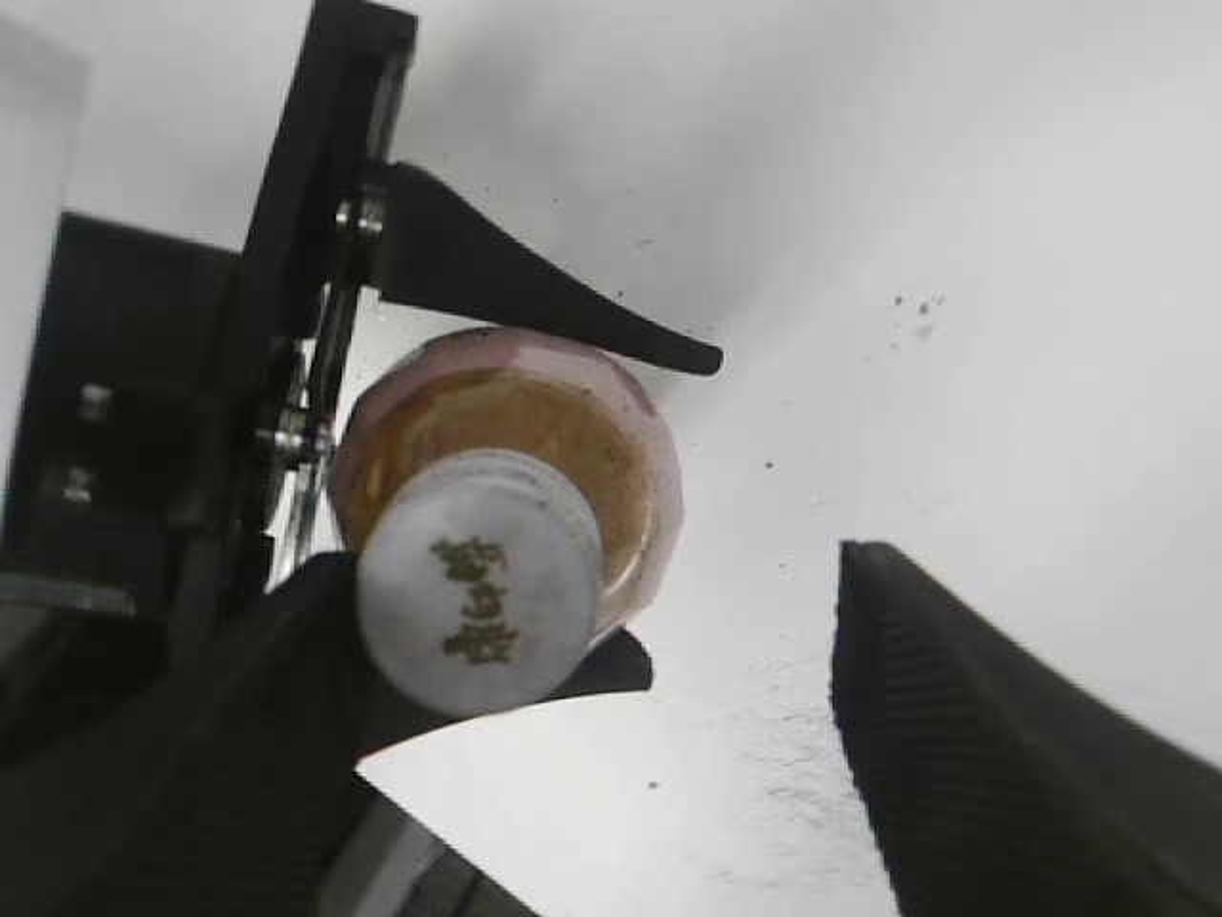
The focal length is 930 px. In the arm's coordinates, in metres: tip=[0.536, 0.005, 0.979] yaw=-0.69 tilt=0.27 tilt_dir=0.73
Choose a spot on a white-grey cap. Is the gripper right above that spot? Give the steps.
White-grey cap: at (480, 604)
Going straight down, the gripper lands at: (606, 620)
Offset right in the image ~ -0.016 m
Offset up in the image ~ 0.004 m
Image right, in the arm's axes = (cos(yaw), sin(yaw)) = (cos(-0.69), sin(-0.69)) = (0.771, -0.637)
Image up, in the arm's axes = (-sin(yaw), cos(yaw)) = (0.637, 0.771)
Move = offset right * image right + offset up * image up = -0.016 * (0.771, -0.637) + 0.004 * (0.637, 0.771) = (-0.010, 0.013) m
New position = tip + move = (0.536, 0.005) + (-0.010, 0.013) = (0.526, 0.018) m
Length of the move = sqrt((-0.010)**2 + 0.013**2) = 0.016 m
Lined up (within 0.02 m)? 0.016 < 0.02, so yes
